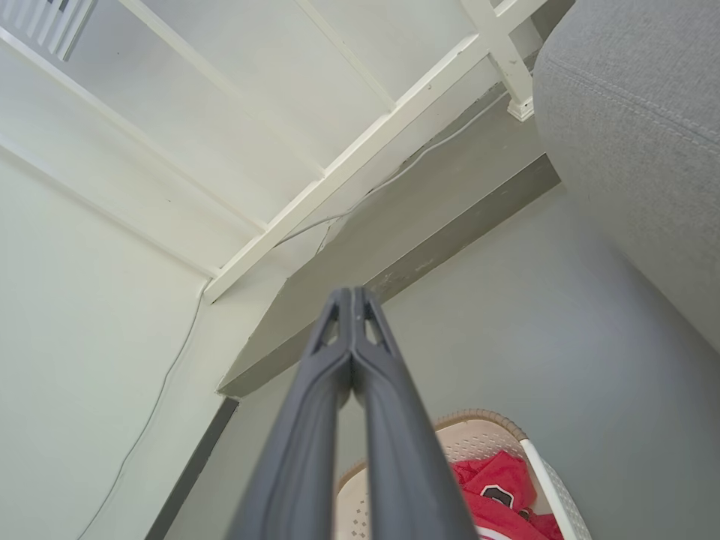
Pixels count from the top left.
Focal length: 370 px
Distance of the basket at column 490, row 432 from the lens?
Roughly 40 cm
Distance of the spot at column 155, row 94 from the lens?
Roughly 82 cm
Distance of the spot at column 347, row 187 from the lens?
Roughly 98 cm
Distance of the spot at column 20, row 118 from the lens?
Roughly 69 cm
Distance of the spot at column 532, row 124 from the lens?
Roughly 68 cm
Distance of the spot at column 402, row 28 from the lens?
Roughly 79 cm
